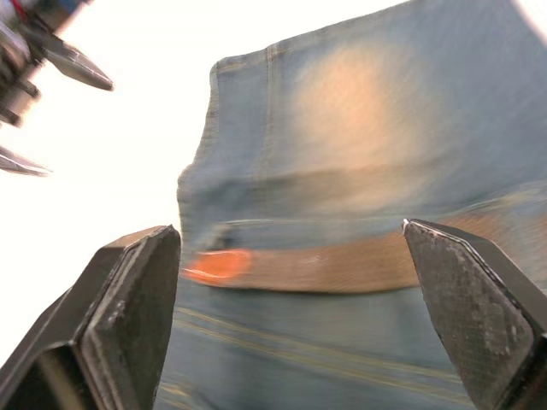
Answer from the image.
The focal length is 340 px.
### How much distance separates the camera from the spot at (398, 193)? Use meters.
Looks like 0.219 m.

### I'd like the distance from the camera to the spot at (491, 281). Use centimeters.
Estimated at 6.5 cm.

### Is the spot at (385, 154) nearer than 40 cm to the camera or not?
yes

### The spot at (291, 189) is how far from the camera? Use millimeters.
Roughly 249 mm.

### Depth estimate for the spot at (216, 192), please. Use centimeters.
About 27.5 cm.

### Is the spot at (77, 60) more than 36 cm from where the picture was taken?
no

